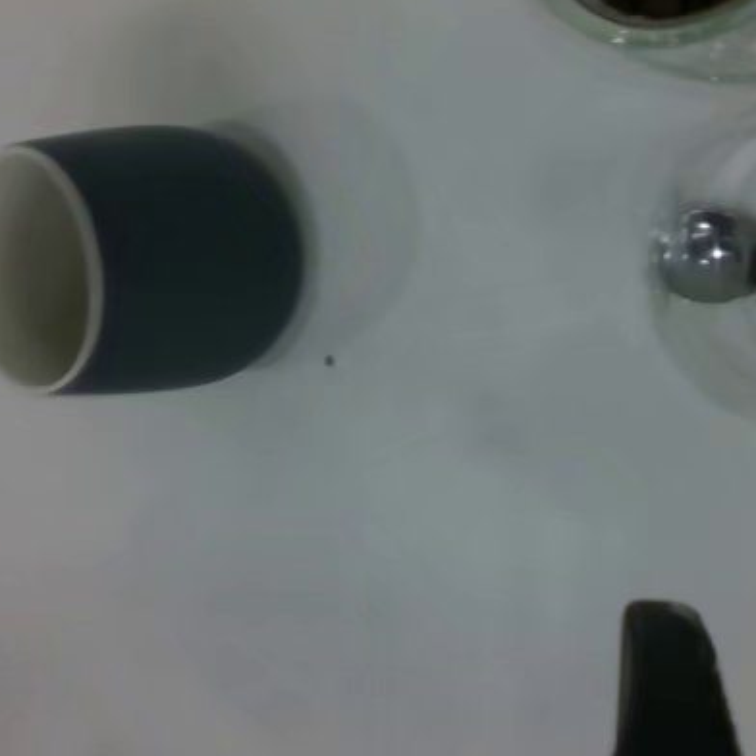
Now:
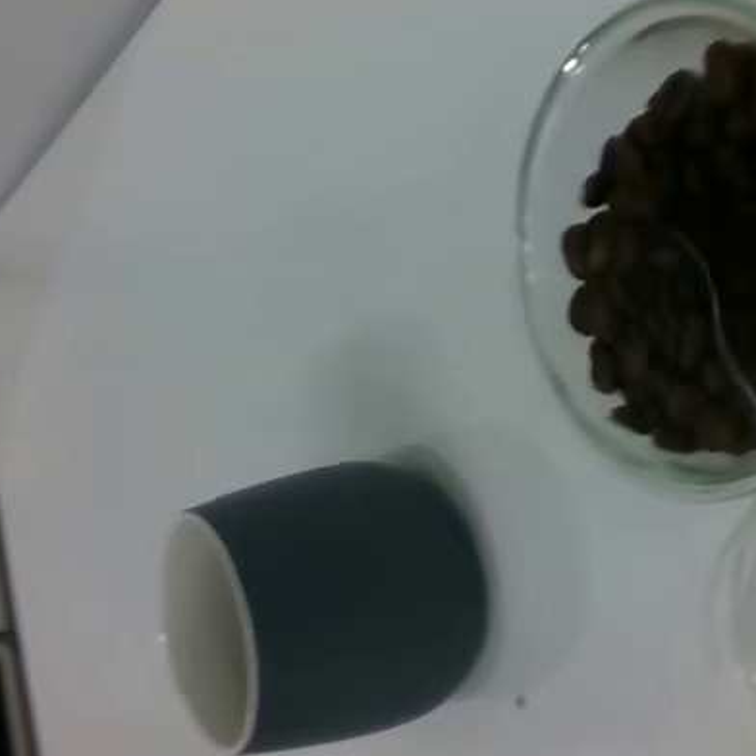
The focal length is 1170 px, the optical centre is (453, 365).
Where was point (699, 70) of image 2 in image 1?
out of view
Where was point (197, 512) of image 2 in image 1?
[32, 146]
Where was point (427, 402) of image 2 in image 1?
[247, 77]
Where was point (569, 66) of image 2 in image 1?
out of view
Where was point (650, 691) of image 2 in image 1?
[471, 335]
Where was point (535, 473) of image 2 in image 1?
[370, 143]
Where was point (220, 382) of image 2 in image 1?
out of view
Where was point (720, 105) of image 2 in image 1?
out of view
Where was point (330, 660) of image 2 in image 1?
[171, 300]
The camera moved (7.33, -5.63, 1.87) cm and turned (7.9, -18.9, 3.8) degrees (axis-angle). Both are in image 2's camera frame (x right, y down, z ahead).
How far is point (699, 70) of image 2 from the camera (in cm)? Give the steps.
Match in image 1: out of view, so can't triangulate
Estimated depth ≈ 22.0 cm
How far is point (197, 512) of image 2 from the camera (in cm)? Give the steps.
Match in image 1: (32, 146)
Lens distortion: small
With the camera's turn undone = (32, 146) rotated by (-7.9, 18.9, -3.8) degrees = (431, 333)
Disparity in x = 431 − 197 = 234 px
Pixels from centre = 431 − 453 = -22 px
Depth = (focal length × move right − pixels from centre × move ahead) / disparity = (1170 × 7.33 − (-22) × 1.87) / 234 = (8576.1 − (-41.14)) / 234 = 8617.24 / 234 = 36.8 cm
